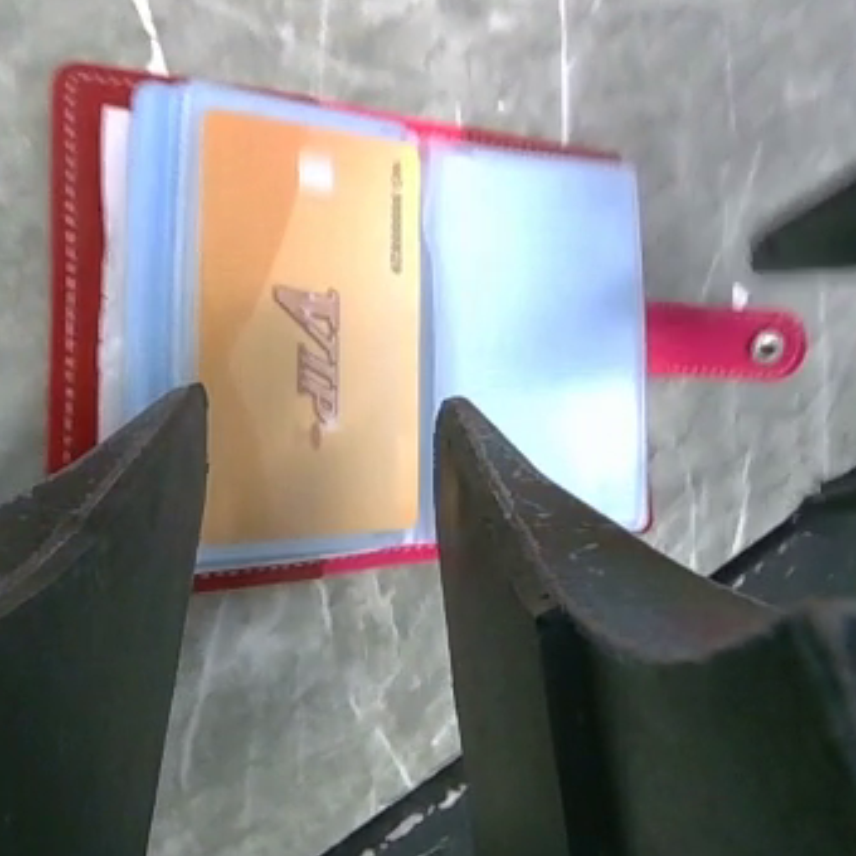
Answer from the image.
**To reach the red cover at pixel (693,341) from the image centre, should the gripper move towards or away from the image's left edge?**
away from

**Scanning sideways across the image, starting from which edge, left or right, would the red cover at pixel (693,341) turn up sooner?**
right

